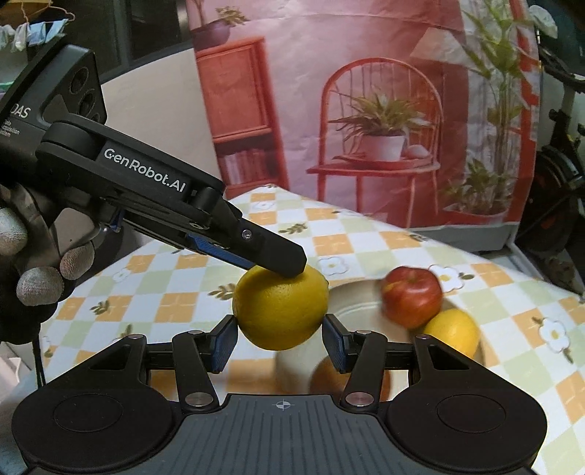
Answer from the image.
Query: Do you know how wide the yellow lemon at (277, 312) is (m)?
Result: 0.049 m
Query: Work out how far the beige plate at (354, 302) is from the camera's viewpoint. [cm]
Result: 28.6 cm
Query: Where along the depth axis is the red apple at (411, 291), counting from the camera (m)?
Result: 0.226 m
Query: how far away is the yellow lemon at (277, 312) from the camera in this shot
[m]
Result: 0.126 m
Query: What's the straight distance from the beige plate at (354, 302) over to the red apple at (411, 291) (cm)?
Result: 7.4 cm
